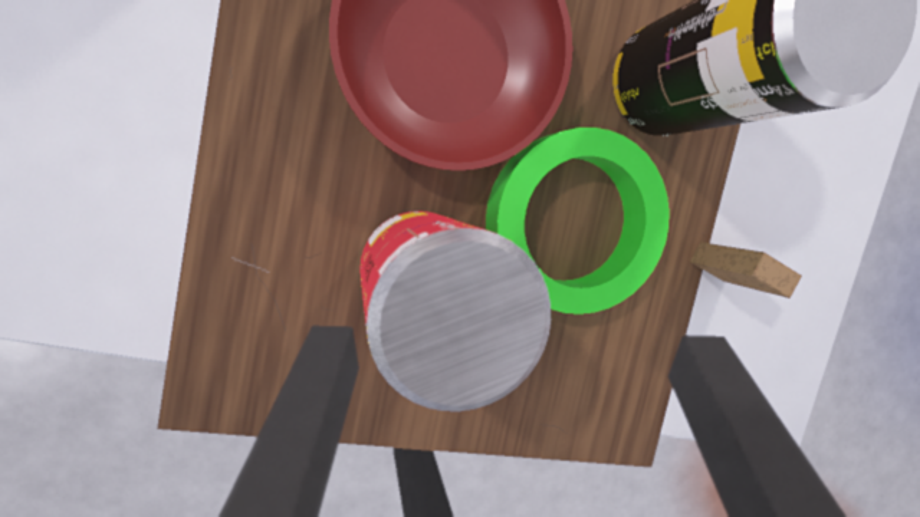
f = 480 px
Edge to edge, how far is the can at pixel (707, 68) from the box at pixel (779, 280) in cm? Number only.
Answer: 7.5
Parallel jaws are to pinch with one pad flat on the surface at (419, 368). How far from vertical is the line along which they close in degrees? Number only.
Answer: 0
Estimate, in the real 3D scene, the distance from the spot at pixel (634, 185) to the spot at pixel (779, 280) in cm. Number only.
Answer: 9.8
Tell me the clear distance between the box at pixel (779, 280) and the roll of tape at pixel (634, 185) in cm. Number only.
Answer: 4.0
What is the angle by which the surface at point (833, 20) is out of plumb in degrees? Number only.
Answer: 90
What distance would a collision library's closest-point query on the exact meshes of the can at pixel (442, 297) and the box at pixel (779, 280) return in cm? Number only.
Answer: 14.9
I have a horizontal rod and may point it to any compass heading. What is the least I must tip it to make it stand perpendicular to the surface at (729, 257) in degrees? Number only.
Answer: 0
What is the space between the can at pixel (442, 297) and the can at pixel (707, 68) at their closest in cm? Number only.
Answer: 12.1
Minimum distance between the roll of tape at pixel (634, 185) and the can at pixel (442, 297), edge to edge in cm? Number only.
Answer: 1.2
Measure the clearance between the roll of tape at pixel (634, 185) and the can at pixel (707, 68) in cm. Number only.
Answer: 1.5
